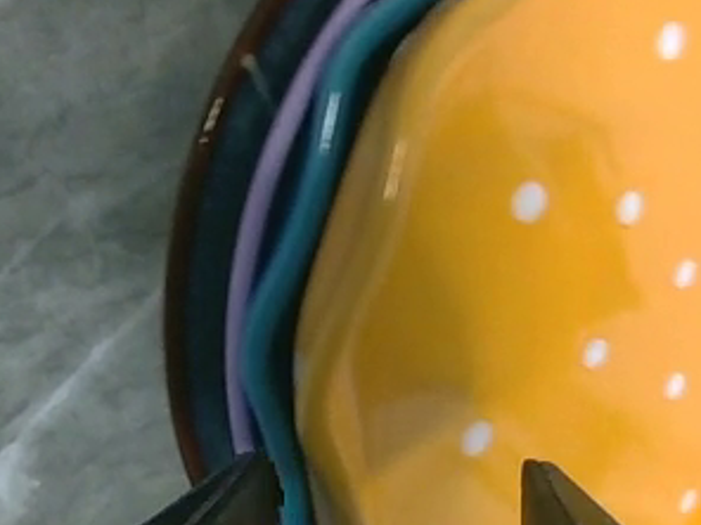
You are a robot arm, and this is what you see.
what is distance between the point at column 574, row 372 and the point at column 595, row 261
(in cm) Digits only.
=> 2.3
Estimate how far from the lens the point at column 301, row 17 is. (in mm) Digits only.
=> 158
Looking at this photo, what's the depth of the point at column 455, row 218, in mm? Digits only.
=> 155
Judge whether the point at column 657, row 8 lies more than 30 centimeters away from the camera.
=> nope
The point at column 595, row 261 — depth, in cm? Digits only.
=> 17.8
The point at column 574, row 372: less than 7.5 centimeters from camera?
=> nope
